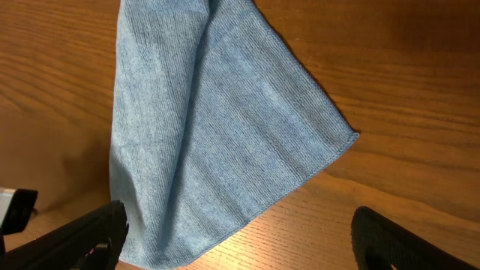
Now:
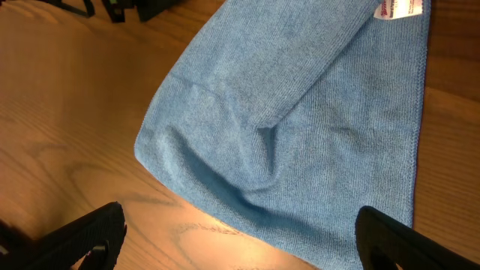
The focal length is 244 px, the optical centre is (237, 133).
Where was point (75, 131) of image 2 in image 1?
hidden
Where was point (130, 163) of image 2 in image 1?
hidden
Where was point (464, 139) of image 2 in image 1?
hidden
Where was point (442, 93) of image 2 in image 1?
[364, 186]
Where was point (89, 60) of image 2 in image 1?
[24, 142]
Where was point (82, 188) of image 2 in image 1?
out of view
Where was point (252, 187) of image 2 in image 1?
out of view
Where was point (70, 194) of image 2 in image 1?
out of view
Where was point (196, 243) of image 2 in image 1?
out of view
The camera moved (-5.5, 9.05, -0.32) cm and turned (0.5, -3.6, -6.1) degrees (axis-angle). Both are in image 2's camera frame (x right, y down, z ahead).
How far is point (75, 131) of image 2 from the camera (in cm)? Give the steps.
Match in image 1: hidden, so can't triangulate
Depth ~ 36.6 cm
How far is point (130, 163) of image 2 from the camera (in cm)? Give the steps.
Match in image 1: hidden, so can't triangulate
Depth ~ 32.8 cm
